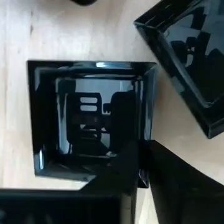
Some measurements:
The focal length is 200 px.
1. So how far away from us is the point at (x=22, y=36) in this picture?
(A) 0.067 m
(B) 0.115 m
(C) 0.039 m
B
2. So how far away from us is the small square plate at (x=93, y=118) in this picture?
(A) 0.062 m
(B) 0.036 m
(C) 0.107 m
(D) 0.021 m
C
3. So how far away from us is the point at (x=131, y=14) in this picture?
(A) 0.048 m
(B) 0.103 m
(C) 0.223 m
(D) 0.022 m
B
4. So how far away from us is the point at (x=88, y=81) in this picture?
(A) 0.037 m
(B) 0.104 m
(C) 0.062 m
B
